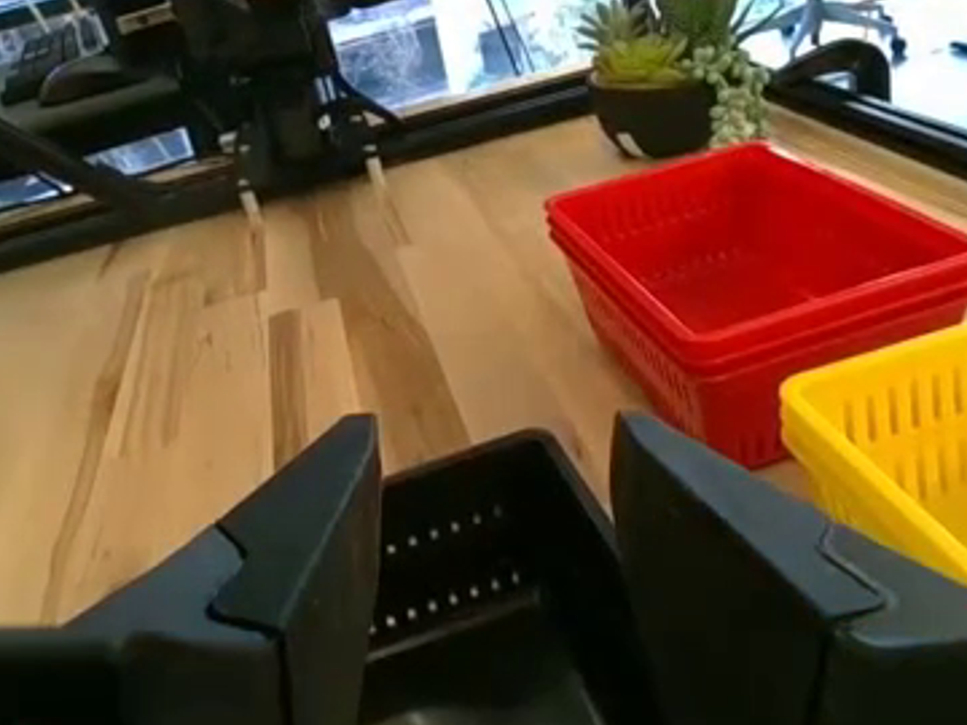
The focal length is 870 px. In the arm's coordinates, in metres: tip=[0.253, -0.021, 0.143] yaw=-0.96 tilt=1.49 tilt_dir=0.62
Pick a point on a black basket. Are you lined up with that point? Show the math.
Black basket: pixel (474, 581)
Spot straight below the gripper: below the image
Error right in the image ≈ -0.022 m
Error up in the image ≈ 0.124 m
Image right, in the arm's axes = (cos(yaw), sin(yaw)) = (cos(-0.96), sin(-0.96)) = (0.574, -0.819)
Image up, in the arm's axes = (-sin(yaw), cos(yaw)) = (0.819, 0.574)
Move = error right × image right + error up × image up = -0.022 × (0.574, -0.819) + 0.124 × (0.819, 0.574) = (0.089, 0.089) m
Goal = tip + move = (0.253, -0.021) + (0.089, 0.089) = (0.342, 0.068) m
Distance to move = √(0.089² + 0.089²) = 0.126 m
Lined up (within 0.02 m)? 0.126 ≥ 0.02, so no
